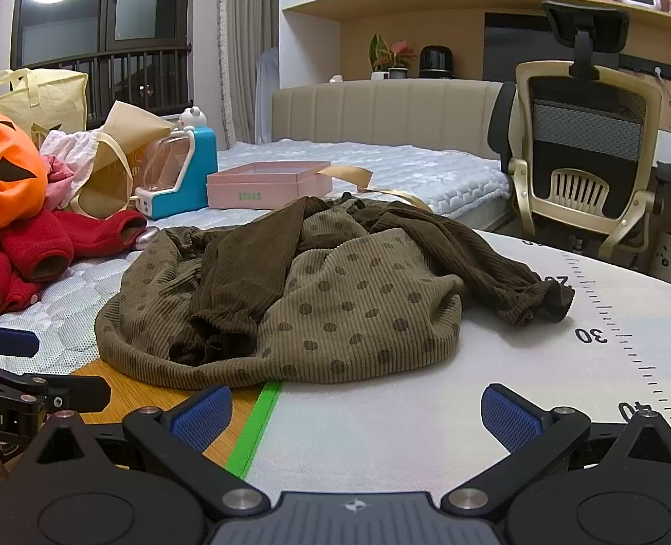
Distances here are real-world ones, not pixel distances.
Operator: Report the point-to-point distance between point (231,130) and point (269,43). A rough figure will do. Write numbers in words.
Robot: seventy-six centimetres
Operator: quick check: point (492,186) or point (306,146) closer to cam?
Robot: point (492,186)
Operator: Farther one, point (587,143) or point (231,130)?
Robot: point (231,130)
Operator: camera-to-point (269,43) minus camera-to-point (465,170)? A rough figure will do. Write numbers in words.
Robot: one hundred forty-six centimetres
Operator: Let me know the depth of point (254,100). A rough figure will do. Write numbers in words.
Robot: two hundred sixty-three centimetres
Operator: Please determine how far apart point (254,100) and point (306,146) are. A rough figure will do. Write numbers in words.
Robot: one hundred twenty-five centimetres
